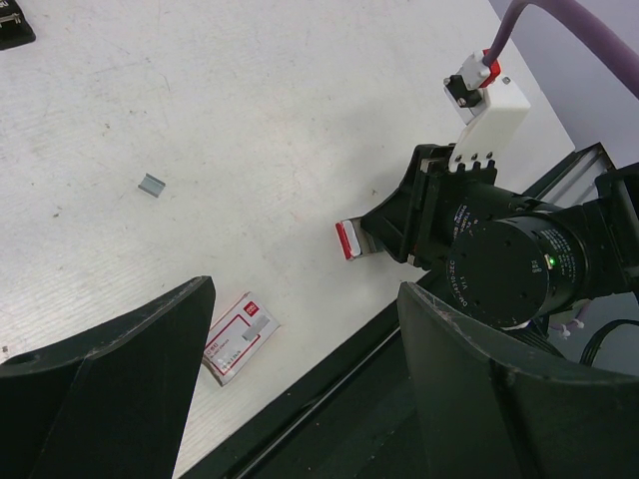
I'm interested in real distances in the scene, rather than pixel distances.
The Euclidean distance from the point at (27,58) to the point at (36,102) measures 3.8cm.
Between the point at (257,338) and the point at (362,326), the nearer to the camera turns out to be the point at (257,338).
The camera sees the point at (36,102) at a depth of 30.2cm.
